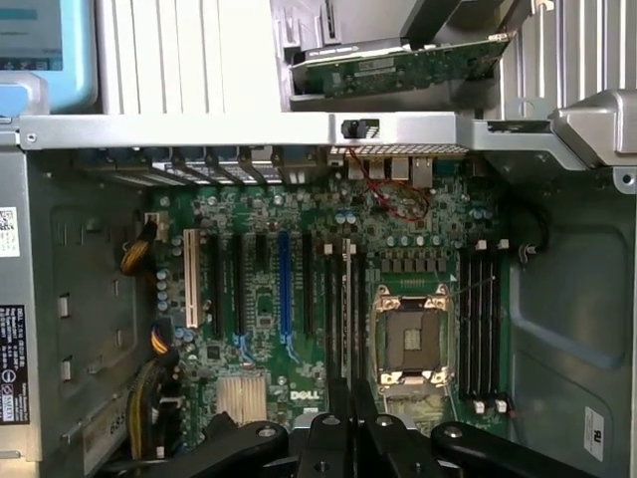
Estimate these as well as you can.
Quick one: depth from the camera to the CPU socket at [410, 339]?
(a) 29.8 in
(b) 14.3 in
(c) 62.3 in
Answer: b
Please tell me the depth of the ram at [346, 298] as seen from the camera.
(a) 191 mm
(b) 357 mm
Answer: b
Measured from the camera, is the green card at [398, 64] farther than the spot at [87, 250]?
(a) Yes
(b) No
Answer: a
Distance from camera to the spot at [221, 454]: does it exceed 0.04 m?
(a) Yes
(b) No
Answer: a
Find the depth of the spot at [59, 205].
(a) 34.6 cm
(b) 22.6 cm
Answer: b
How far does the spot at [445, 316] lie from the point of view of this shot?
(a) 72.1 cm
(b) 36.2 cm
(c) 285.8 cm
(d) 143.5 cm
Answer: b
